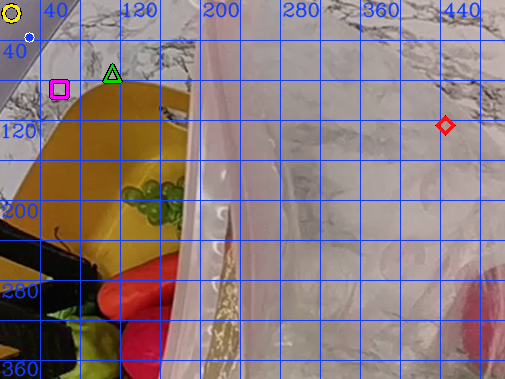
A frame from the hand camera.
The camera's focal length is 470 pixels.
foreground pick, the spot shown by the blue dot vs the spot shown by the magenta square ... The spot shown by the magenta square
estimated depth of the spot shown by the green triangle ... 56.5 cm
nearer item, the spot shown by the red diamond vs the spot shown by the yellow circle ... The spot shown by the red diamond
